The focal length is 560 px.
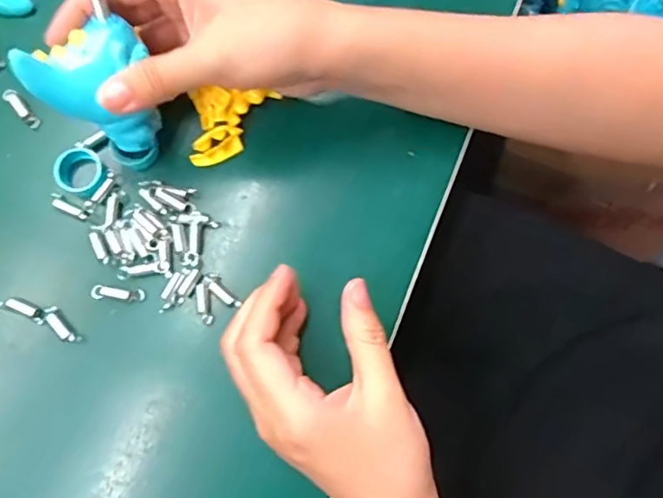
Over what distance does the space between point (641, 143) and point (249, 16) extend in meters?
0.219

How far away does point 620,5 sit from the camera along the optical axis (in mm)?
639

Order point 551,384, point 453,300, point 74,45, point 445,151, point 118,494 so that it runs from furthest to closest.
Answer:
point 453,300
point 551,384
point 445,151
point 118,494
point 74,45

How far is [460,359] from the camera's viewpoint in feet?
1.297

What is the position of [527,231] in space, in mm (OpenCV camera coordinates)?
(164, -15, 473)

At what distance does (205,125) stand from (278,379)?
0.537 feet

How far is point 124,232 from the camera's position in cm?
30.6

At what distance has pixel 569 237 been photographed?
1.602 feet

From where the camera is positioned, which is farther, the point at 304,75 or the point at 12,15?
the point at 12,15

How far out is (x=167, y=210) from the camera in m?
0.311

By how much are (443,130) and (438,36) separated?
6.1 cm

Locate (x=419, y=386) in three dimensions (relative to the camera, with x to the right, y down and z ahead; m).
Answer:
(0.061, 0.094, 0.384)

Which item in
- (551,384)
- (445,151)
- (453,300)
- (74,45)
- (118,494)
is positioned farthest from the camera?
(453,300)

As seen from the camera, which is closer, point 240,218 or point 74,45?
point 74,45

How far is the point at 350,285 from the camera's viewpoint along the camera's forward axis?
10.52 inches

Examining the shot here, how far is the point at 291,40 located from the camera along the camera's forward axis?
0.254m

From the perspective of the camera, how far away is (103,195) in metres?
0.313

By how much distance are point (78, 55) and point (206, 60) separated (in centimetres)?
6.2

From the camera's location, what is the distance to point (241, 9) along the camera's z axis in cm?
25.1

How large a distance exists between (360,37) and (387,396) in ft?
0.542

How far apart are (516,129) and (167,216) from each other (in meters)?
0.202

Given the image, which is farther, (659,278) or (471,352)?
(659,278)

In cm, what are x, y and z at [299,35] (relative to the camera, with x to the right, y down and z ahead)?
(-1.5, -9.7, 25.4)
